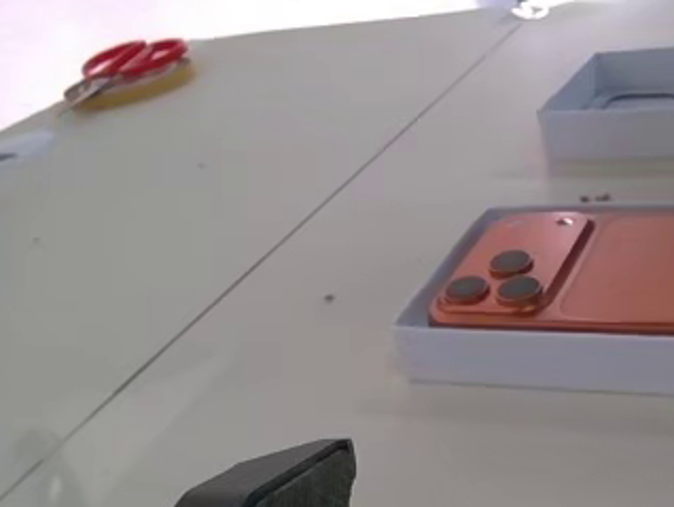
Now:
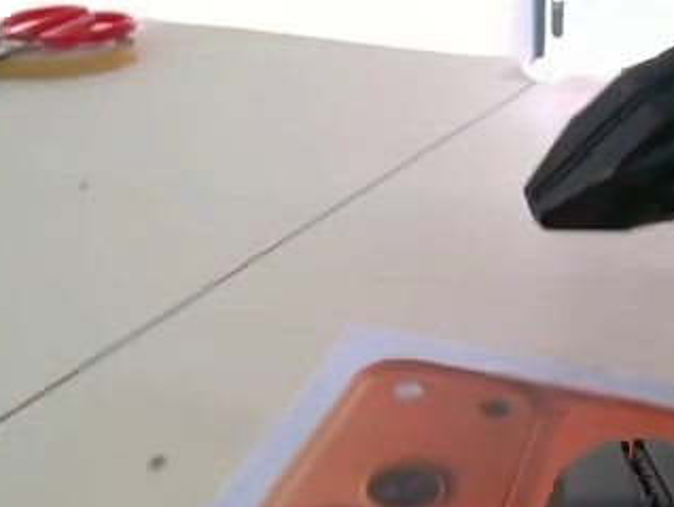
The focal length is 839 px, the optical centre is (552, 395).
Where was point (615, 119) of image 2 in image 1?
moved
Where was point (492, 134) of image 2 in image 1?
[500, 66]
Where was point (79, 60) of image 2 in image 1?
[153, 83]
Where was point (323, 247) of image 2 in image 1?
[393, 166]
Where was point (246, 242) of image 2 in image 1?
[336, 175]
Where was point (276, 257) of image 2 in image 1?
[362, 180]
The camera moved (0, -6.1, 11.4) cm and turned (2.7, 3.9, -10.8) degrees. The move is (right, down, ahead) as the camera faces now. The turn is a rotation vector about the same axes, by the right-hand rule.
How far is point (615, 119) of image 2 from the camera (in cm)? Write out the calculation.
Same point in image 1: it moved, so can't triangulate
Depth: about 15.5 cm
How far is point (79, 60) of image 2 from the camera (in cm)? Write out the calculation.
Same point in image 1: (153, 83)
Lens distortion: too large to triangulate
Depth: about 60.1 cm
